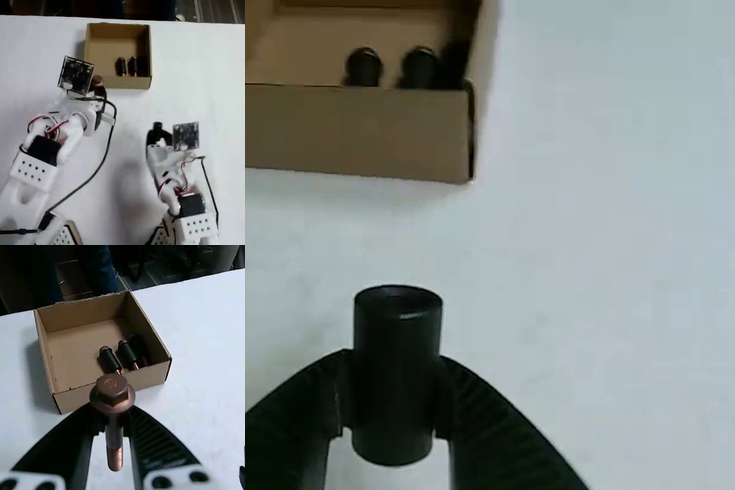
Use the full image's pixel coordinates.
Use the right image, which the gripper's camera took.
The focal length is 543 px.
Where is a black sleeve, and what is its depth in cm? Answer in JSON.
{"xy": [398, 326], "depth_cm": 11.5}
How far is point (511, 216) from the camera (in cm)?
24.8
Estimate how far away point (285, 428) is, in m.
0.101
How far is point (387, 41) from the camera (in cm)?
33.5
